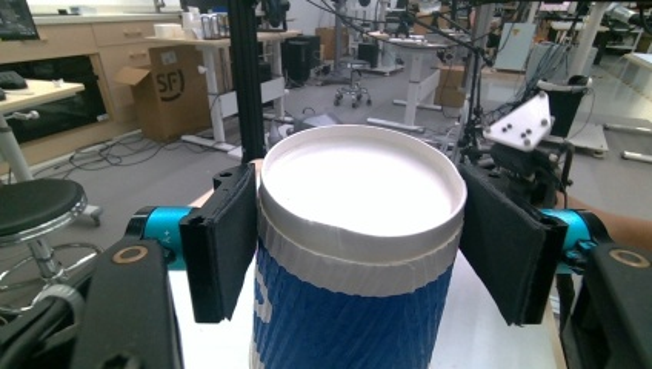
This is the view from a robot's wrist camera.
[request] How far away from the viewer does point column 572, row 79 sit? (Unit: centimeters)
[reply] 243
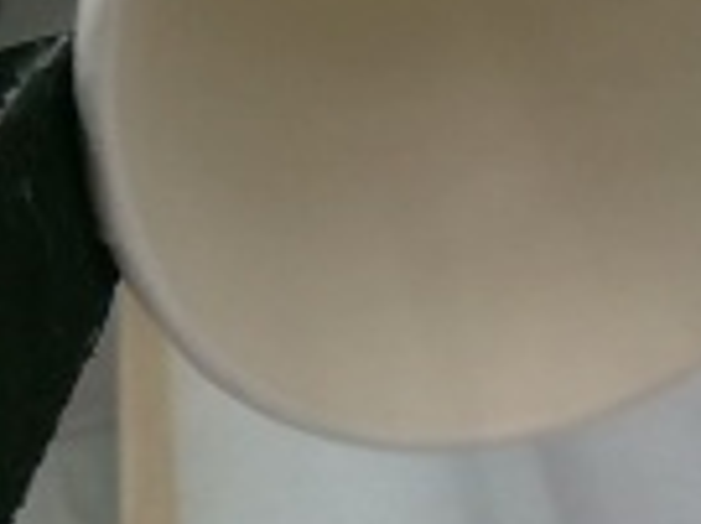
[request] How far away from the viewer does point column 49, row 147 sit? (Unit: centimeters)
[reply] 9
